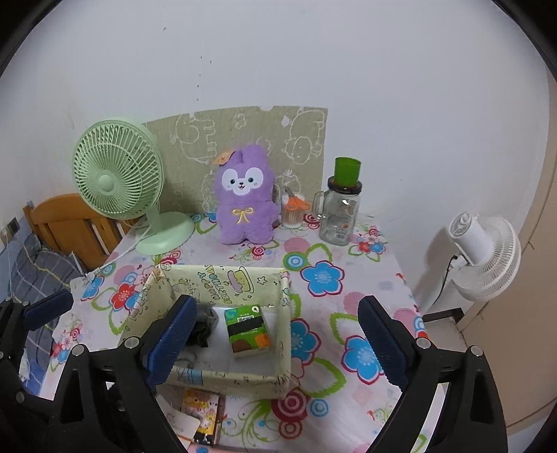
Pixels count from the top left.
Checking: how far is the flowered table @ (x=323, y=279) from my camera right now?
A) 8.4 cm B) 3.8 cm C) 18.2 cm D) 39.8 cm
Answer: D) 39.8 cm
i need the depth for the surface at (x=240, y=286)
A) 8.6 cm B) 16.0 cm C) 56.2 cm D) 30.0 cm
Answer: D) 30.0 cm
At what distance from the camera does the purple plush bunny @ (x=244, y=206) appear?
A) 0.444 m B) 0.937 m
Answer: A) 0.444 m
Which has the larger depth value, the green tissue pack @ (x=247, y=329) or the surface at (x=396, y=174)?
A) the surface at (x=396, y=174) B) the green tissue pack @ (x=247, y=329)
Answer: A) the surface at (x=396, y=174)
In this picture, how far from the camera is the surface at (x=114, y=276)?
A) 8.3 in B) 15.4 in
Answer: B) 15.4 in
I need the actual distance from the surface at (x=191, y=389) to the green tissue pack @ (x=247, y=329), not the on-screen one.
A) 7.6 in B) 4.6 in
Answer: B) 4.6 in
